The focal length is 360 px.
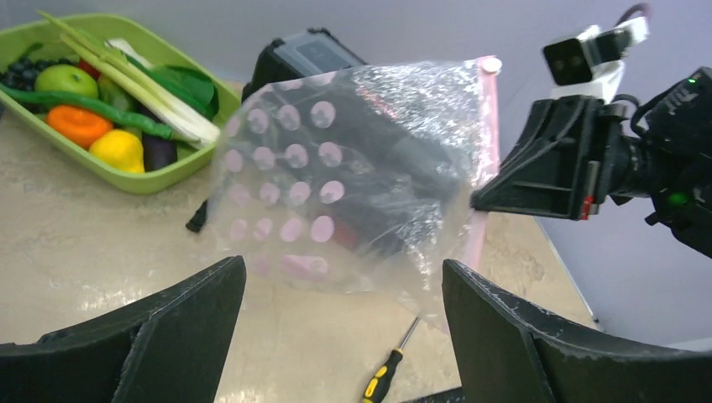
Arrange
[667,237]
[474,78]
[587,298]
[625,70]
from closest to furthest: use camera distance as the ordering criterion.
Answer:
[474,78] < [667,237] < [625,70] < [587,298]

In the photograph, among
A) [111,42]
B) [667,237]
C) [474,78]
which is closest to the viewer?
[474,78]

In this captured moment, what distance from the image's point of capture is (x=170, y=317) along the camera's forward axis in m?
0.088

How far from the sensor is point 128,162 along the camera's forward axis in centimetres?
54.4

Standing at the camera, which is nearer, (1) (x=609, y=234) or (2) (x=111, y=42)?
(2) (x=111, y=42)

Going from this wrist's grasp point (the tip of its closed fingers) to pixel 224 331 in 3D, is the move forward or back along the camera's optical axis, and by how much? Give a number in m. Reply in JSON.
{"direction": "back", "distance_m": 0.026}

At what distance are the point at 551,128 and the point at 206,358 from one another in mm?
298

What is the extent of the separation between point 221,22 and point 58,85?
0.319 meters

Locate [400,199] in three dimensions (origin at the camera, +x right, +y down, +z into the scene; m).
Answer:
(0.034, -0.003, 0.315)

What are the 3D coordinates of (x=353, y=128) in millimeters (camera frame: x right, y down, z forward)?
(-6, -69, 334)

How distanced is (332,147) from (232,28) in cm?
56.9

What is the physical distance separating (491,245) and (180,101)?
71.1 centimetres

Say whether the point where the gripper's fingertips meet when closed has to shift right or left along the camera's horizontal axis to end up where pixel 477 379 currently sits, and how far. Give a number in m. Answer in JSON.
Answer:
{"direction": "right", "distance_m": 0.041}

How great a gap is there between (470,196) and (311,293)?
1.240 feet

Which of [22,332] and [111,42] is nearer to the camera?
[22,332]

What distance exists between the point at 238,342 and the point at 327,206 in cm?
29.2

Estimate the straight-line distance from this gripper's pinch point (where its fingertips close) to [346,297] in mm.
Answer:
488

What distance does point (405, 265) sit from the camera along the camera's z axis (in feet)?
1.009

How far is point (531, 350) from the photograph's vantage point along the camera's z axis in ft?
0.235

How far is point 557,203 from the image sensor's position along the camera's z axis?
297 millimetres

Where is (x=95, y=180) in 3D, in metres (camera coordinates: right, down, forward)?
(-0.414, -0.035, 0.559)

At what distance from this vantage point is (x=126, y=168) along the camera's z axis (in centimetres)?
54.4

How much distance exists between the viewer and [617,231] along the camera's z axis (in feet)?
2.744

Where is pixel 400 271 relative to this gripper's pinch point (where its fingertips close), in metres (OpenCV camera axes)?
(0.042, 0.034, 0.161)

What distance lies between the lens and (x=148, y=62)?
68.2 centimetres

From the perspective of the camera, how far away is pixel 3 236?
0.470m

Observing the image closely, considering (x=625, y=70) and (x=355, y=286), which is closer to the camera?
(x=355, y=286)
